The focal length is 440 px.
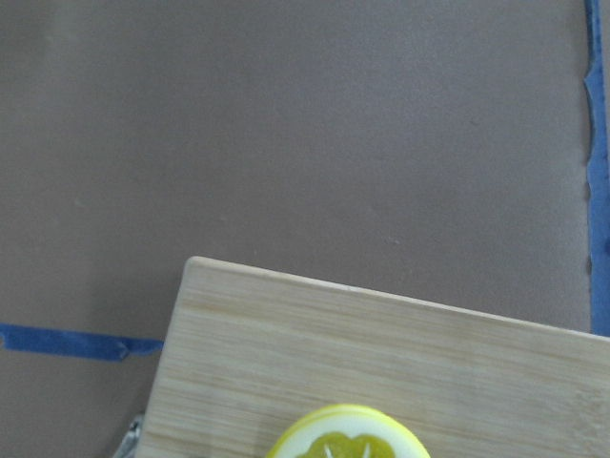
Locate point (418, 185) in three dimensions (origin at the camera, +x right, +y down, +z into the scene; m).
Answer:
(0.050, -0.019, 0.196)

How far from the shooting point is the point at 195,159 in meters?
0.20

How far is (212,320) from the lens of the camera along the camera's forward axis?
16.1 centimetres

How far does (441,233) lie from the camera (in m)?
0.19

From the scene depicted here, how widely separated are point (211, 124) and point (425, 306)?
0.12 meters

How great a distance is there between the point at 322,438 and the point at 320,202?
96 millimetres

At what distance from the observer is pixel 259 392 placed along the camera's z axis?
0.15 metres

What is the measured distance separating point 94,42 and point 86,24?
0.01 meters

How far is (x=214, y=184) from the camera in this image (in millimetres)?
197

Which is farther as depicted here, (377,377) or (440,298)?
(440,298)

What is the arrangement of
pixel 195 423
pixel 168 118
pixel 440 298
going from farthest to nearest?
pixel 168 118, pixel 440 298, pixel 195 423

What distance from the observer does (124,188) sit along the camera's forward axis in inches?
7.75

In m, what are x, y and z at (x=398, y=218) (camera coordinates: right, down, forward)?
(0.040, -0.004, 0.193)

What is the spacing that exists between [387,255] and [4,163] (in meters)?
0.18

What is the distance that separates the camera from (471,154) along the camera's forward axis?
19.9 centimetres

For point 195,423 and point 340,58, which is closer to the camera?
point 195,423

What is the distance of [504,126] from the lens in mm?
202

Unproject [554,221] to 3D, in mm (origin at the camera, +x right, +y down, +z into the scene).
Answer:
(108, -2, 192)

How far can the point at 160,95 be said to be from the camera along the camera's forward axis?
207 mm

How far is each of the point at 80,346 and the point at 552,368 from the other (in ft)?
0.60

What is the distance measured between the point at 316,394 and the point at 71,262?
0.12 m

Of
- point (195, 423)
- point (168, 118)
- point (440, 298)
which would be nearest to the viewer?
point (195, 423)

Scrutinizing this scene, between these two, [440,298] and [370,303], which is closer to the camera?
[370,303]
